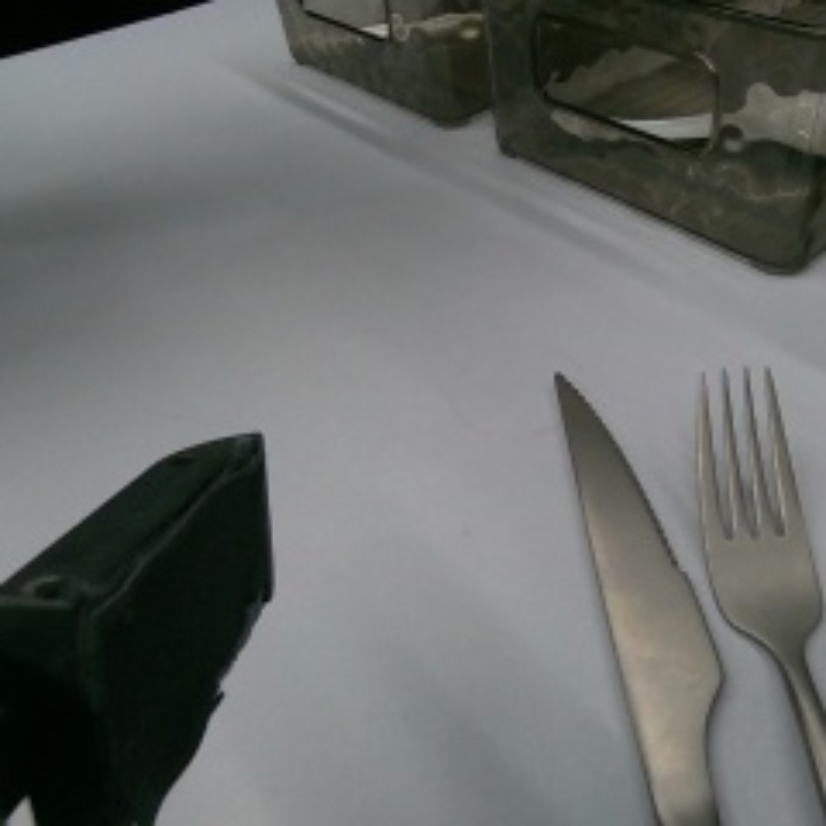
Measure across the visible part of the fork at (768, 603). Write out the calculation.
Physical size ~ 2.1 cm
Edge pixels: (725, 613), (819, 592)
Size in pixels = sqrt((819 - 725)**2 + (613 - 592)**2) = 96 px
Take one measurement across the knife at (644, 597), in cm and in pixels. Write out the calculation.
Physical size ~ 1.8 cm
Edge pixels: (608, 606), (688, 588)
Size in pixels = sqrt((688 - 608)**2 + (606 - 588)**2) = 82 px
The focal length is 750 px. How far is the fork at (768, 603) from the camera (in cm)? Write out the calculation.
Depth = focal length * physical size / size in pixels = 750 * 2.1 / 96 = 16.4 cm
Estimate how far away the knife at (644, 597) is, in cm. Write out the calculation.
Depth = focal length * physical size / size in pixels = 750 * 1.8 / 82 = 16.5 cm
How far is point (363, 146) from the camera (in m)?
0.340
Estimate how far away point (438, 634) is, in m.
0.166
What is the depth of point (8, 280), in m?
0.290
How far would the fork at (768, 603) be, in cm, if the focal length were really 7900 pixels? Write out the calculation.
Depth = focal length * physical size / size in pixels = 7900 * 2.1 / 96 = 172.8 cm
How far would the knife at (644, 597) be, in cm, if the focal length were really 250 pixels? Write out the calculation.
Depth = focal length * physical size / size in pixels = 250 * 1.8 / 82 = 5.5 cm
